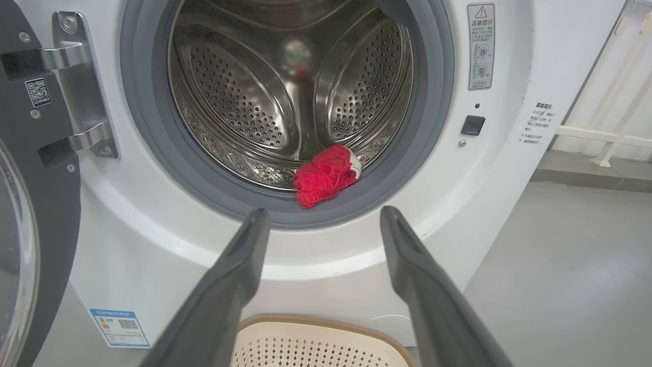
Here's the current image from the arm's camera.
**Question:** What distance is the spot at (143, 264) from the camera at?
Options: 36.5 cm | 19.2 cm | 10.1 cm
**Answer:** 36.5 cm

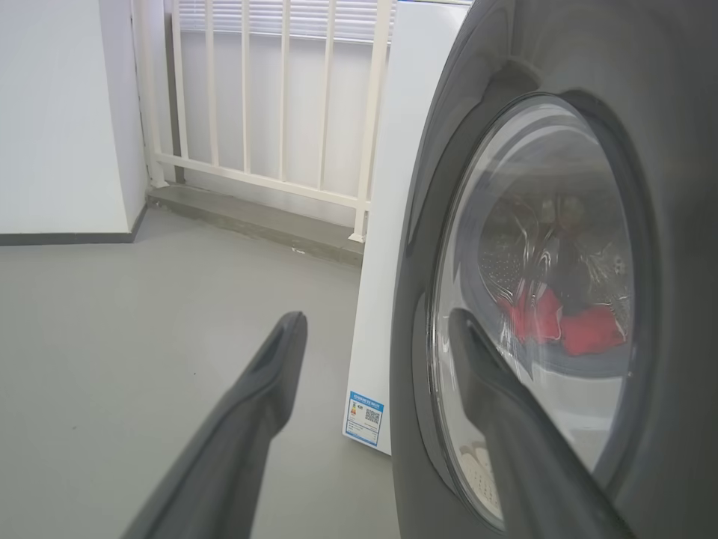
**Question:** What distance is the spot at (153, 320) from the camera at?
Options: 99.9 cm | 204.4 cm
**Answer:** 99.9 cm

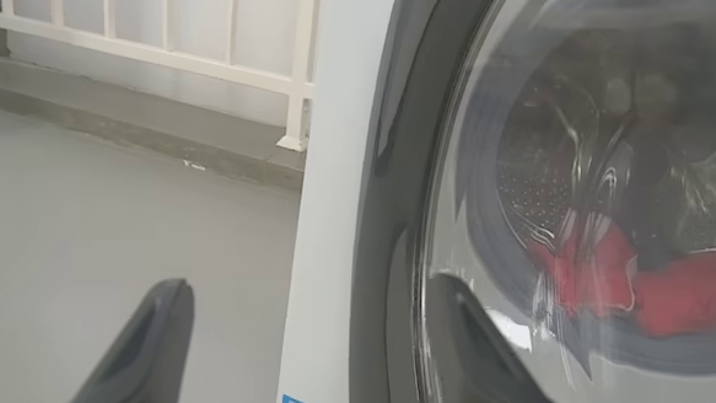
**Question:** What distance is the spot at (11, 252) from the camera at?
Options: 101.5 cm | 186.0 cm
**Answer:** 101.5 cm

